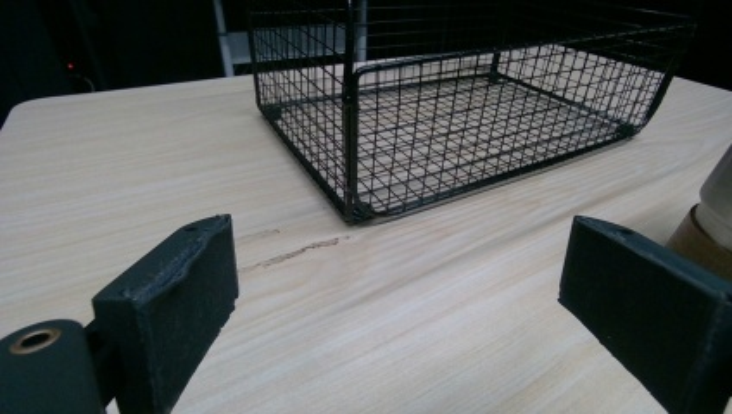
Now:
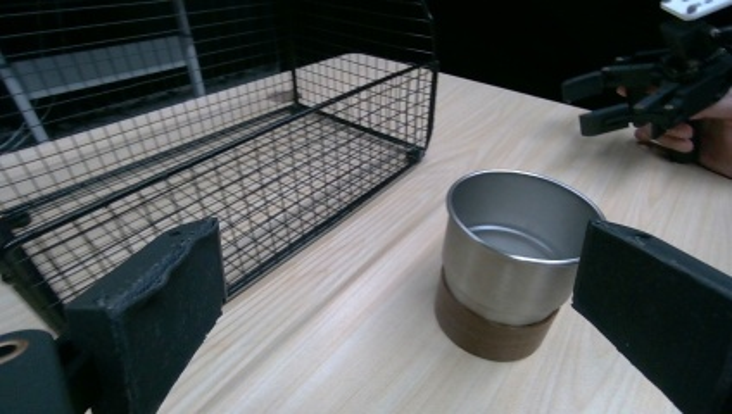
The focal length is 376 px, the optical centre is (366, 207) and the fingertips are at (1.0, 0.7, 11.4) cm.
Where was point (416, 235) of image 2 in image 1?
[634, 196]
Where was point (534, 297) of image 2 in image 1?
out of view
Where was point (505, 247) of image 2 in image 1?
out of view
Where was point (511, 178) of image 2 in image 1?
out of view
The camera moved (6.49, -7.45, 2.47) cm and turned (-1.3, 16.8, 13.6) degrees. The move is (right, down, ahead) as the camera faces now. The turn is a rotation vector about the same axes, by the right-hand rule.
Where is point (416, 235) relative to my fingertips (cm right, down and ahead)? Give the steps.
Match in image 1: (634, 196)
Lens distortion: small
With the camera's turn undone = (634, 196) rotated by (1.3, -16.8, -13.6) degrees = (485, 147)
Parallax in y = 147 - 235 = -88 px
Pixels from centre = 147 - 207 = -60 px
Depth = (focal length × move down - pixels from centre × move ahead) / parallax = (376 × (-7.45) - (-60) × 2.47) / (-88) = (-2801.2 - (-148.2)) / (-88) = -2653 / (-88) = 30.1 cm
Right of the camera = (x - centre x) × depth / focal length = (416 - 366) × 30.1 / 376 = 4.0 cm
Down from the camera = (y - centre y) × depth / focal length = (235 - 207) × 30.1 / 376 = 2.2 cm
Offset = (right, down, depth) - fingertips = (4.0, 2.2, 30.1) - (1.0, 0.7, 11.4) = (3.0, 1.5, 18.7) cm
If I closed now, would that point be between the fingertips? no
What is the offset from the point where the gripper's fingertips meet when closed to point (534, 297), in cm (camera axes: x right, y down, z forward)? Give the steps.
Match in image 1: out of view, so can't triangulate
Estimated depth ≈ 17.4 cm
Right of the camera = (x - centre x) × depth / focal length = (534 - 366) × 17.4 / 376 = 7.8 cm
Down from the camera = (y - centre y) × depth / focal length = (297 - 207) × 17.4 / 376 = 4.2 cm
Offset = (right, down, depth) - fingertips = (7.8, 4.2, 17.4) - (1.0, 0.7, 11.4) = (6.8, 3.5, 6.0) cm
If I closed now, would that point be between the fingertips? no
